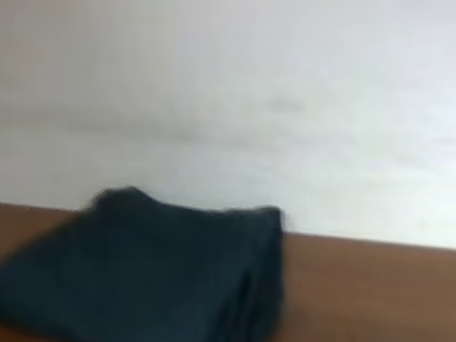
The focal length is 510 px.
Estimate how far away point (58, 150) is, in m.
0.650
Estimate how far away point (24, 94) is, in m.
0.616
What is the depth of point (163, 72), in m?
0.581
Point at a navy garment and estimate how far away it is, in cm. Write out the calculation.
Pixel: (147, 283)
Edge pixels: (5, 259), (282, 299)
Size in the image = √((282 - 5)² + (299 - 259)²) = 280 px
Actual size ≈ 27.8 cm
Distance = focal length · actual size / size in the image = 510 · 27.8 / 280 = 50.6 cm
